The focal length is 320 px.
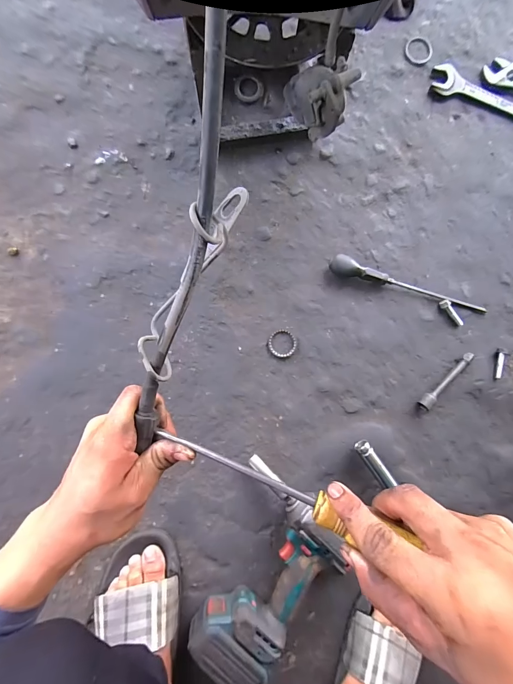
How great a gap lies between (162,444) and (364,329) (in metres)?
0.423

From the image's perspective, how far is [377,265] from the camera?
573mm

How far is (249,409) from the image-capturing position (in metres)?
0.531

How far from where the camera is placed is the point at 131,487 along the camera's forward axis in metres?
0.228

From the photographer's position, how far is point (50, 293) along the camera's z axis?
0.529 m

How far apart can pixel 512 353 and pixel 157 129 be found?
2.473 ft

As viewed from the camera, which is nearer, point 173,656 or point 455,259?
point 173,656

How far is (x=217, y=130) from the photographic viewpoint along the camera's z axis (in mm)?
172

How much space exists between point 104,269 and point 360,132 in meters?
0.530

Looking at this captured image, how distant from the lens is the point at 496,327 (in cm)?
57.6

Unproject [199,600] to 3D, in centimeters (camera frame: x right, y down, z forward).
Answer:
(-8.7, 39.6, 48.7)

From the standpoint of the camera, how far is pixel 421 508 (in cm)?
18.3

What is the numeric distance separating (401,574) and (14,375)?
1.922ft

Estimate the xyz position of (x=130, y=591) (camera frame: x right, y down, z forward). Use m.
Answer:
(-0.175, 0.348, 0.443)

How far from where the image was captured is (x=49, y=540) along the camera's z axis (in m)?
0.220

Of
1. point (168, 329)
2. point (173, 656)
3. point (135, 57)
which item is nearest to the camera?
point (168, 329)

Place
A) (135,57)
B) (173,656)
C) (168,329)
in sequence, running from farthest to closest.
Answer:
(135,57)
(173,656)
(168,329)

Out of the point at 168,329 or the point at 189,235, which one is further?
the point at 189,235

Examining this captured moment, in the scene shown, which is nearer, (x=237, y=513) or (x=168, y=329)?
(x=168, y=329)

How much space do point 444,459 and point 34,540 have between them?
581mm

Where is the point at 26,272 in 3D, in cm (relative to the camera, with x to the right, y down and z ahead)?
(-38.7, -11.7, 53.6)

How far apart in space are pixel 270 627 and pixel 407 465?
12.47 inches

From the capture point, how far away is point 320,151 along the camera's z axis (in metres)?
0.589
